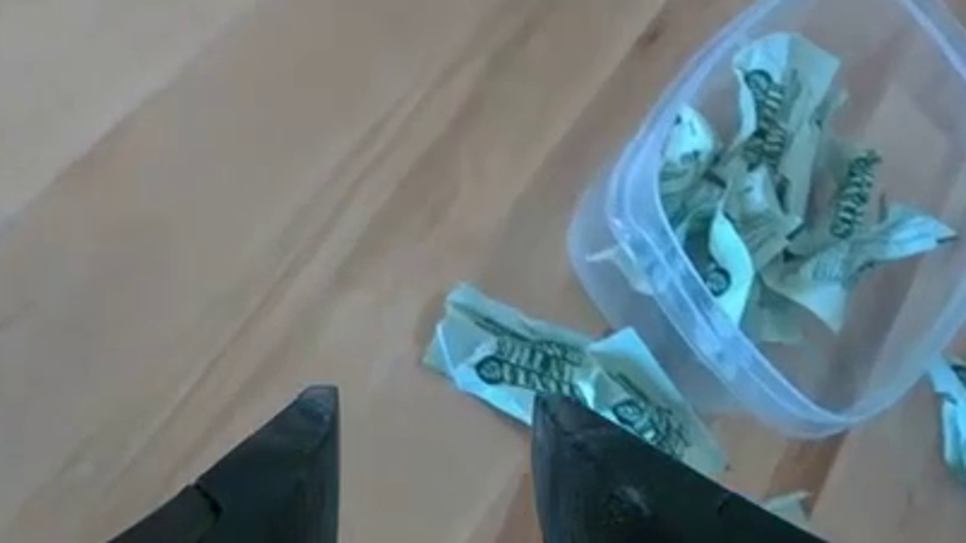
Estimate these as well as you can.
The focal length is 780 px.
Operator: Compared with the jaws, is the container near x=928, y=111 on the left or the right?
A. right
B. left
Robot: A
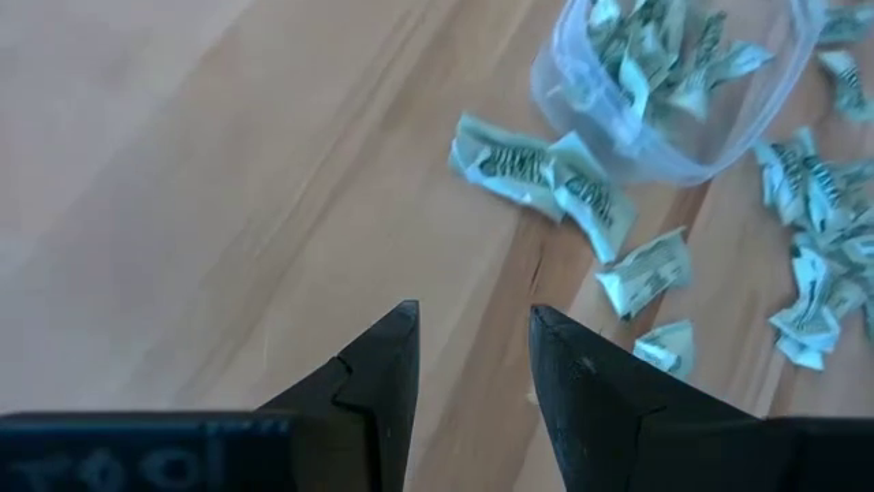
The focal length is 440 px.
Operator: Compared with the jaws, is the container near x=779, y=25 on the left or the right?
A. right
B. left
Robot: A
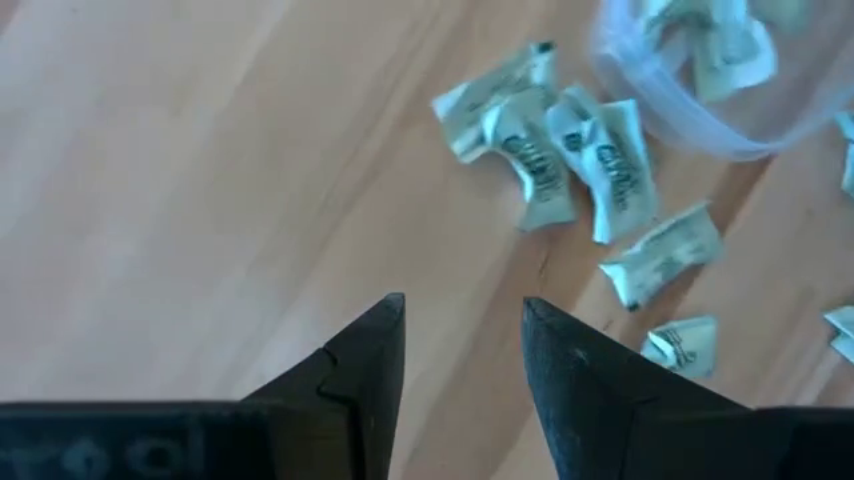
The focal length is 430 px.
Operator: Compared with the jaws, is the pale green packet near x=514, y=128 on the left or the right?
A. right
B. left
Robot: A
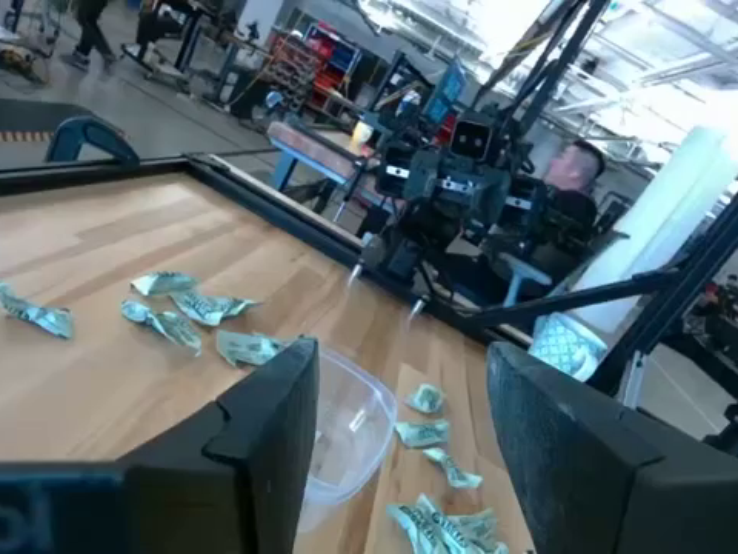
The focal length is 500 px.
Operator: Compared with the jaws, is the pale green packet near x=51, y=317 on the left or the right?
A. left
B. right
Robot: A
